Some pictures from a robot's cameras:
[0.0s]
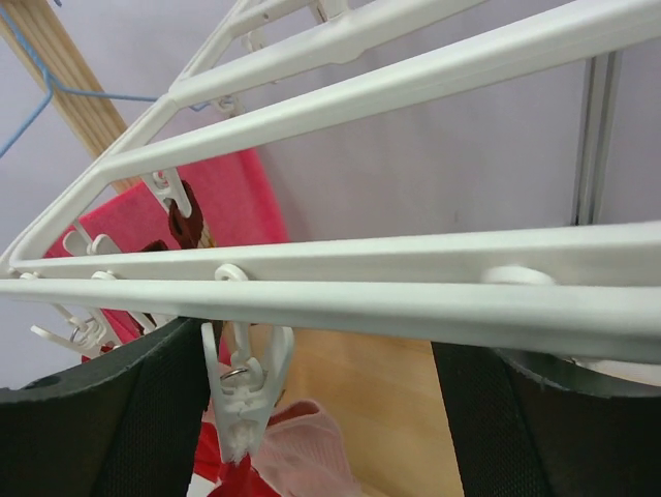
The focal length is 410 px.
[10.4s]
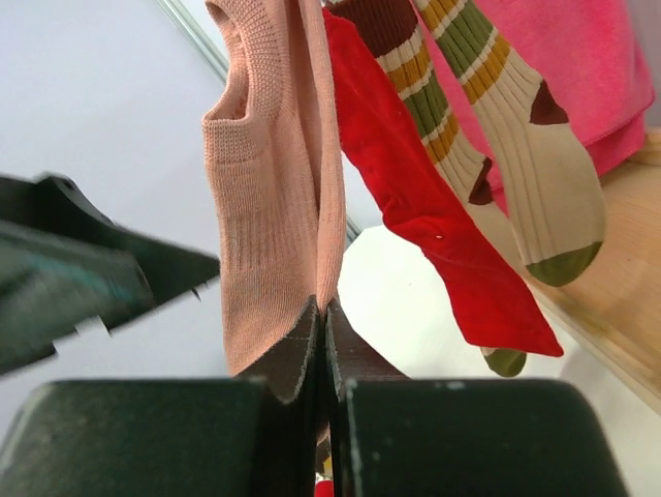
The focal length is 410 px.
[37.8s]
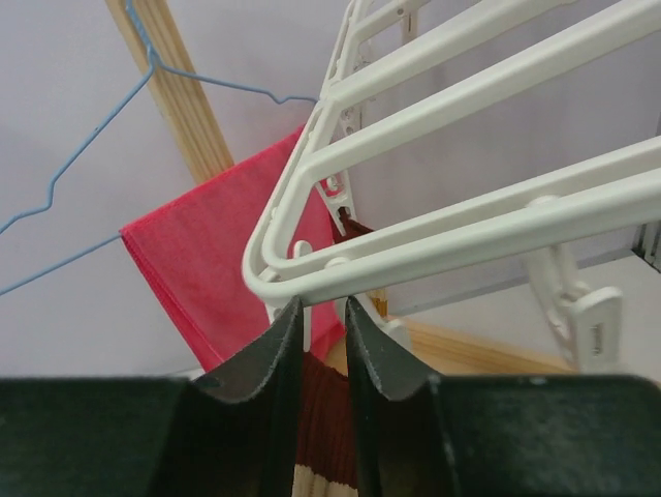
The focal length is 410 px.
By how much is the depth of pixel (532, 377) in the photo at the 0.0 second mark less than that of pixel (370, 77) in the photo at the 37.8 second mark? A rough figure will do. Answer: 17 cm
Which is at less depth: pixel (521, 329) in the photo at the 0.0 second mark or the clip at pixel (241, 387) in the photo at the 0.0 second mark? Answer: pixel (521, 329) in the photo at the 0.0 second mark
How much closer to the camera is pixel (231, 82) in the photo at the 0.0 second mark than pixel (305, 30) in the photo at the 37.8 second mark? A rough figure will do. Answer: 19 cm
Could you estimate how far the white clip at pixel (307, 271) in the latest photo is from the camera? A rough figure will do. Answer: 16 cm
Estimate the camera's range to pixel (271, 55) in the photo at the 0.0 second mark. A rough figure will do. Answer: 25 cm
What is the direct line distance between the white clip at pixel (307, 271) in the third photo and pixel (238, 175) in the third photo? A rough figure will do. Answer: 29 cm
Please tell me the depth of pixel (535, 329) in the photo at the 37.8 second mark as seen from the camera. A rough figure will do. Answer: 59 cm
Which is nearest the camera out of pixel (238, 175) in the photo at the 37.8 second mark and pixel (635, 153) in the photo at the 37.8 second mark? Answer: pixel (635, 153) in the photo at the 37.8 second mark
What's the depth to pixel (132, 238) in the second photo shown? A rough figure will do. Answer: 23 cm
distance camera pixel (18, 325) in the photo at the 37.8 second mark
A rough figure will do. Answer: 64 cm
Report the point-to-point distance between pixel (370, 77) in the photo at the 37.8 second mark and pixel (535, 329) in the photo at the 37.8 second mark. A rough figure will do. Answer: 50 cm
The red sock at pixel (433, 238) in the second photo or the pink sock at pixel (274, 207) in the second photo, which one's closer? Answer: the pink sock
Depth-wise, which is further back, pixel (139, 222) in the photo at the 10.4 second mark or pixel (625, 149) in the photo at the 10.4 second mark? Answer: pixel (139, 222) in the photo at the 10.4 second mark
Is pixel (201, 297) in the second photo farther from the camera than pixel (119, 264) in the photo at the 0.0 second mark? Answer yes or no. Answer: yes
